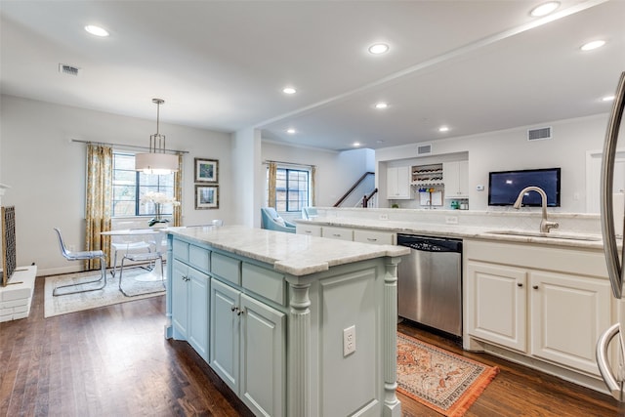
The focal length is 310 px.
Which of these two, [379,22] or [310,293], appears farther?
[379,22]

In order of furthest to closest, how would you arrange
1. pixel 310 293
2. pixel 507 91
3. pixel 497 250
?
pixel 507 91 > pixel 497 250 > pixel 310 293

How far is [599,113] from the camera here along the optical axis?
16.9ft

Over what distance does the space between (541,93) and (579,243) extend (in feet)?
10.6

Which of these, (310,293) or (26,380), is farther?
(26,380)

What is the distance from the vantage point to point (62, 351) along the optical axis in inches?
96.1

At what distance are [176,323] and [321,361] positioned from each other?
1.62 m

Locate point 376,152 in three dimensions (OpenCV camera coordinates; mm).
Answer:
(1803, -1569, 8727)

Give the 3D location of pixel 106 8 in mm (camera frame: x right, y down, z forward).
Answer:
(-1578, -1537, 2377)

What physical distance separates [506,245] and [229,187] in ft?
18.4

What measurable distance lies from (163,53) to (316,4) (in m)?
1.69

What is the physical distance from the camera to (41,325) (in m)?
2.93

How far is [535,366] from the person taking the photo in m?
2.18

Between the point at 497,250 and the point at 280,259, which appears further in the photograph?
the point at 497,250

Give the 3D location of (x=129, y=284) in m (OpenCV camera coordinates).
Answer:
(-2.56, 1.06, 4.32)

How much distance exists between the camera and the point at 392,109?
495 centimetres

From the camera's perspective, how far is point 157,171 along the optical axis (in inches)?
172

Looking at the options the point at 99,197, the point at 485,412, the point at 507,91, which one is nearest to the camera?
the point at 485,412

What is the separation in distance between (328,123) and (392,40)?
9.85ft

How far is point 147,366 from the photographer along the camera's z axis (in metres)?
2.22

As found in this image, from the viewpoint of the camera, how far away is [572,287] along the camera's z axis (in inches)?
75.9

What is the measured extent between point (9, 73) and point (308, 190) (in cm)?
600

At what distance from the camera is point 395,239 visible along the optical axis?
2.89 metres
